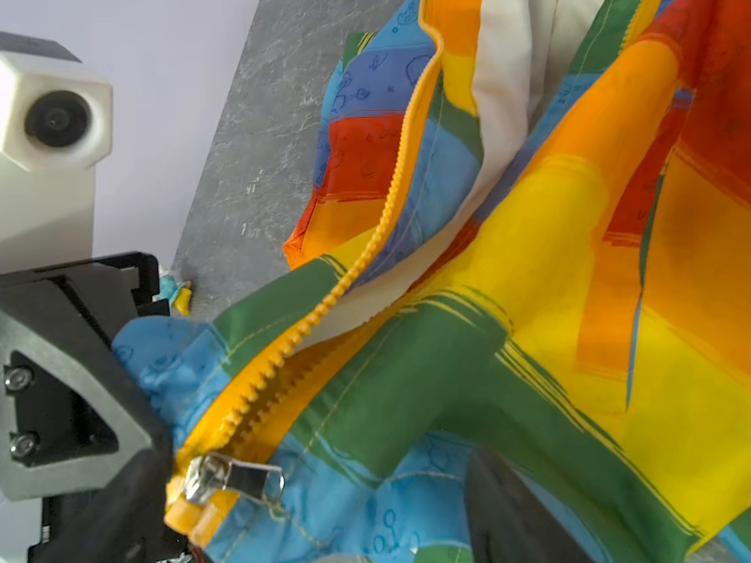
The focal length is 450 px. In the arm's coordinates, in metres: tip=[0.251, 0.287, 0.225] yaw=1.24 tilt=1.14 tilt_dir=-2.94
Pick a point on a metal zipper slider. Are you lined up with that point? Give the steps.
Metal zipper slider: at (230, 480)
Spot straight below the gripper: (380, 470)
Error right in the image ≈ -0.026 m
Error up in the image ≈ -0.002 m
Image right, in the arm's axes = (cos(yaw), sin(yaw)) = (cos(1.24), sin(1.24)) = (0.325, 0.946)
Image up, in the arm's axes = (-sin(yaw), cos(yaw)) = (-0.946, 0.325)
Move = error right × image right + error up × image up = -0.026 × (0.325, 0.946) + (-0.002) × (-0.946, 0.325) = (-0.007, -0.025) m
Goal = tip + move = (0.251, 0.287) + (-0.007, -0.025) = (0.244, 0.262) m
Distance to move = √((-0.007)² + (-0.025)²) = 0.026 m
Lined up (within 0.02 m)? 0.026 ≥ 0.02, so no
